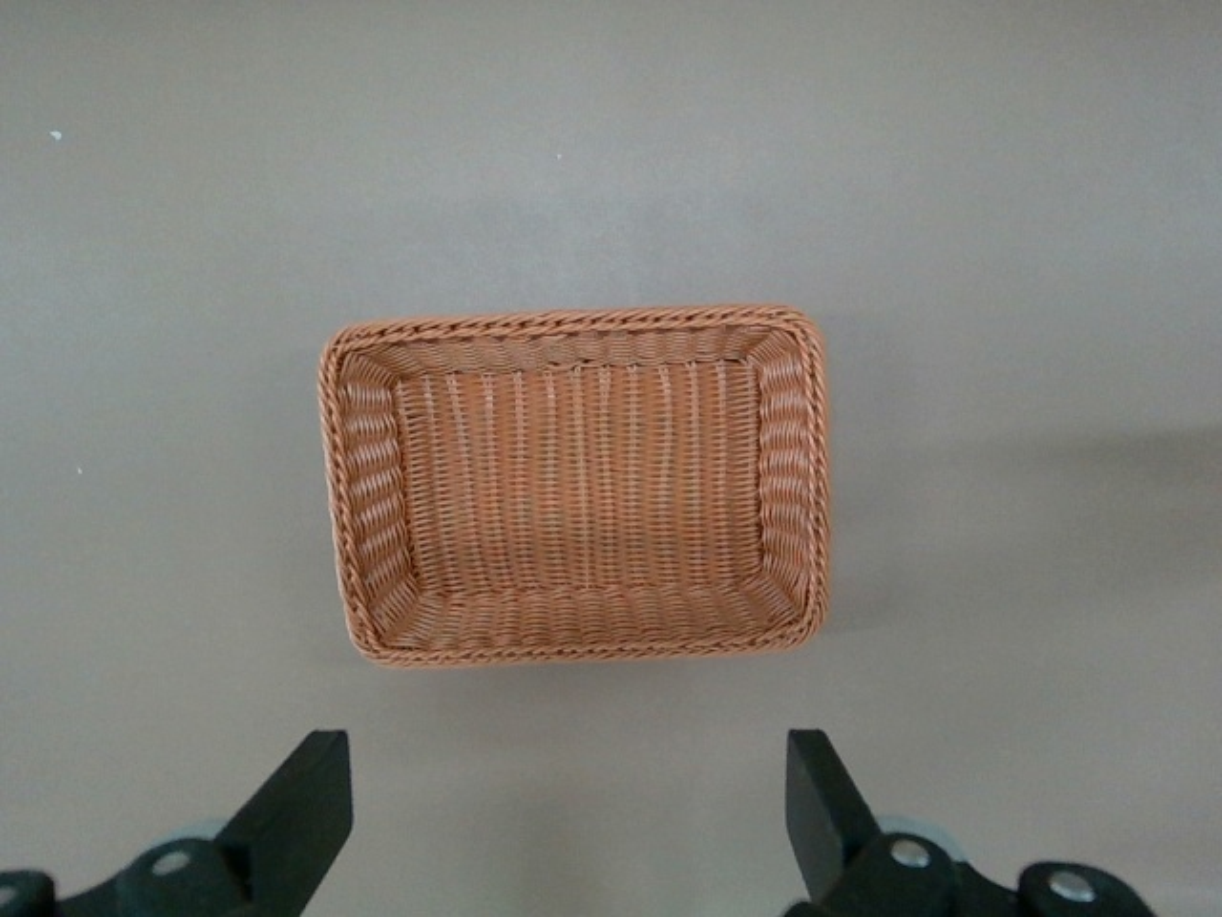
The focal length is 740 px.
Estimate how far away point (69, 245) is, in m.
0.539
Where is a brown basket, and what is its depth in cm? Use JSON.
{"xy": [566, 486], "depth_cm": 56.8}
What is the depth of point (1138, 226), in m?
0.550
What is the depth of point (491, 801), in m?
0.607
